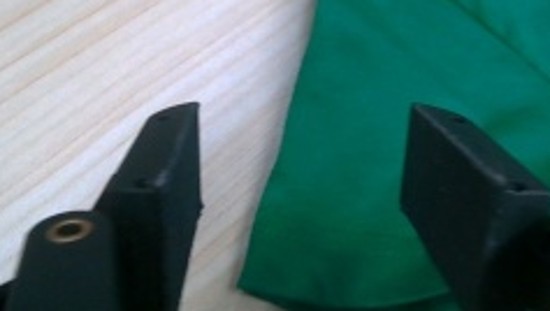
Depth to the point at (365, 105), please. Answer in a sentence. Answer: The z-distance from the camera to the point at (365, 105) is 15.1 cm.
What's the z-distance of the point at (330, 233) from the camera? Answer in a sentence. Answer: The photo places the point at (330, 233) at a depth of 13.4 cm.
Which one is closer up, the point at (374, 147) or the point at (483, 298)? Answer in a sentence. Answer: Between the point at (374, 147) and the point at (483, 298), the one more in the foreground is the point at (483, 298).
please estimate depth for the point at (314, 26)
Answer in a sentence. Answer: Judging by eye, the point at (314, 26) is 16.2 cm from the camera.
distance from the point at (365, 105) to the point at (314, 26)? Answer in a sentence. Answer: The point at (365, 105) and the point at (314, 26) are 3.2 cm apart.
